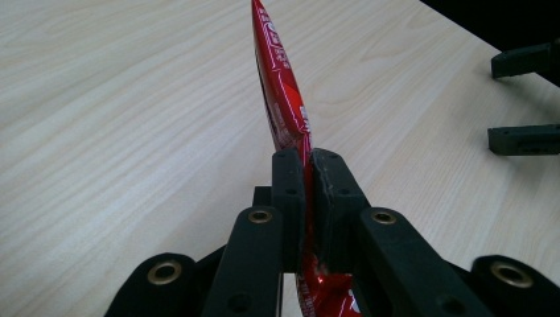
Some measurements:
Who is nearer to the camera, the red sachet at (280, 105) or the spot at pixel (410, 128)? The red sachet at (280, 105)
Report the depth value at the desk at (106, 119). 18.3 cm
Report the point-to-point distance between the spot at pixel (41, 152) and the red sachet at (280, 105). 14.9 cm
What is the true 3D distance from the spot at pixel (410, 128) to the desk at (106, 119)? 21.8 cm
